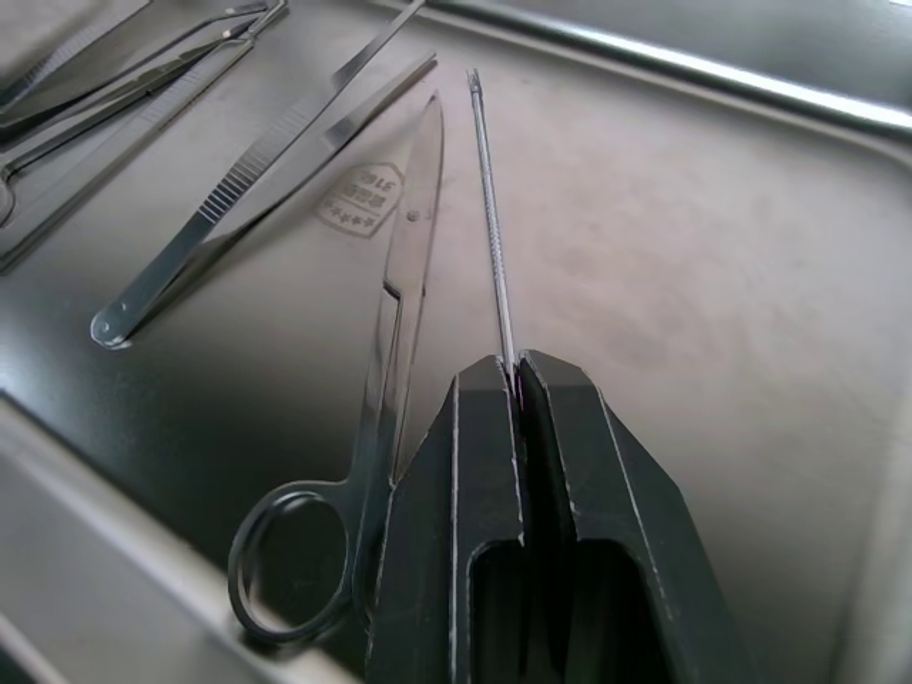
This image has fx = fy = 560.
Looking at the picture, what's the actual width of the handle at column 289, row 495 (inches)? Answer: 0.8 inches
From where this photo was taken, how far away is the handle at column 289, row 495 (inches)? Answer: 3.9 inches
